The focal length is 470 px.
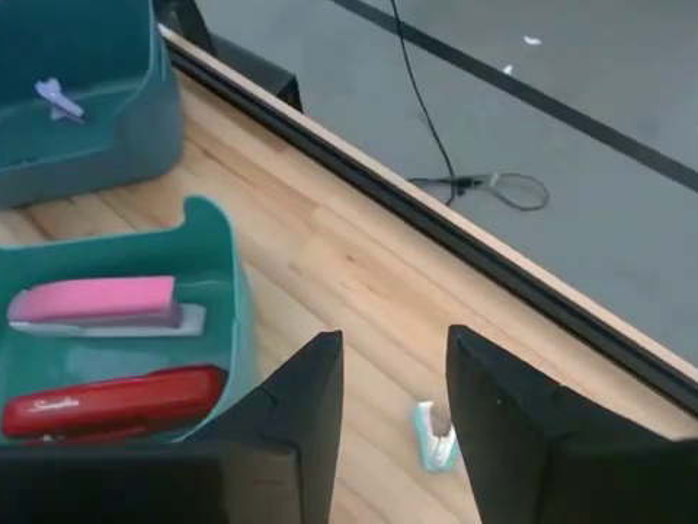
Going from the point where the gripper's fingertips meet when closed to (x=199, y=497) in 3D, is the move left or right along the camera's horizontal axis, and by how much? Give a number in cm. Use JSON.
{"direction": "left", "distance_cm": 2.3}

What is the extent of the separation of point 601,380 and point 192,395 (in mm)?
341

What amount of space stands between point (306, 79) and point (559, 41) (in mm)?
927

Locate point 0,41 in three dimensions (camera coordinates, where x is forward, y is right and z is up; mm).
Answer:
(509, -376, 238)

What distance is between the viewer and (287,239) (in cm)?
47.9

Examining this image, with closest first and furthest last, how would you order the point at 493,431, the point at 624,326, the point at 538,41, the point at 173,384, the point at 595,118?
the point at 493,431 → the point at 173,384 → the point at 624,326 → the point at 595,118 → the point at 538,41

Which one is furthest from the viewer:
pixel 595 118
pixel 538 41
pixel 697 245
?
pixel 538 41

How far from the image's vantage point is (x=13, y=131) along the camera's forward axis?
0.56 m

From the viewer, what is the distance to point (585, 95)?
5.195 feet

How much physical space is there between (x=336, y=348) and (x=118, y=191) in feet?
1.66

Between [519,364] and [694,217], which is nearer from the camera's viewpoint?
[519,364]

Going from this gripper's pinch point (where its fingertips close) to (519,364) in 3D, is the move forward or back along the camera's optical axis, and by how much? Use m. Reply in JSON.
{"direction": "back", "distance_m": 0.026}

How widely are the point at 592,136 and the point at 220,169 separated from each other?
54.86 inches

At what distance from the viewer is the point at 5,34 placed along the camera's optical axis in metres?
0.51

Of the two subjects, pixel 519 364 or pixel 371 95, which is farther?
pixel 371 95

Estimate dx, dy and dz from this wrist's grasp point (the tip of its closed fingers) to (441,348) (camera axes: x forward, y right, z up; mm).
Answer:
(312, 71, -58)

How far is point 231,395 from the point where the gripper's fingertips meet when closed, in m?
0.23

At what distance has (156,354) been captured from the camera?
433 mm

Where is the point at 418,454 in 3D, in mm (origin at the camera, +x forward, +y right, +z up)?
(385, 57, -159)

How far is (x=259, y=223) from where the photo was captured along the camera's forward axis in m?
0.49

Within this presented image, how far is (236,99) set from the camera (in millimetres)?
546

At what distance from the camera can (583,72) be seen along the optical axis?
1626mm

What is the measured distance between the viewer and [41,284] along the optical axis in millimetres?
438

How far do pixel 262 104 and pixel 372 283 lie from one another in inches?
9.88

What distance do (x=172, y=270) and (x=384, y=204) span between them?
0.22m

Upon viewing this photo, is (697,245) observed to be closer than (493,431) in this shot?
No

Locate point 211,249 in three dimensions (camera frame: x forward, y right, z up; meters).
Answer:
(0.423, -0.123, 0.011)
